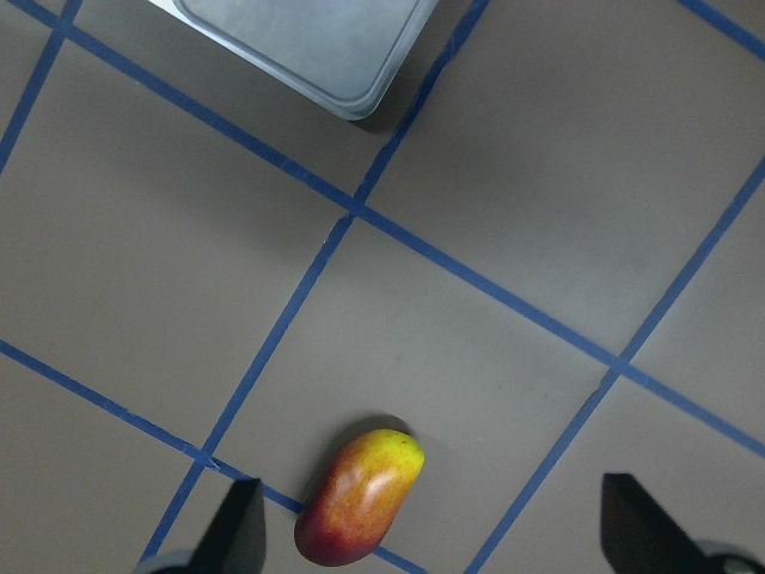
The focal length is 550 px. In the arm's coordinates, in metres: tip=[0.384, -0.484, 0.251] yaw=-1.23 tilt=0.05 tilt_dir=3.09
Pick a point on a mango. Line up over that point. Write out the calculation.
Mango: pixel (373, 472)
Spot straight below the gripper: (411, 308)
Offset right in the picture ≈ -0.030 m
Offset up in the picture ≈ -0.111 m
Picture right, in the arm's axes = (cos(yaw), sin(yaw)) = (cos(-1.23), sin(-1.23)) = (0.334, -0.942)
Picture up, in the arm's axes = (-sin(yaw), cos(yaw)) = (0.942, 0.334)
Move = offset right * picture right + offset up * picture up = -0.030 * (0.334, -0.942) + (-0.111) * (0.942, 0.334) = (-0.115, -0.009) m
Goal = tip + move = (0.384, -0.484) + (-0.115, -0.009) = (0.269, -0.493) m
Distance to move = sqrt((-0.115)^2 + (-0.009)^2) = 0.115 m
Lined up already (within 0.02 m)? 0.115 >= 0.02, so no
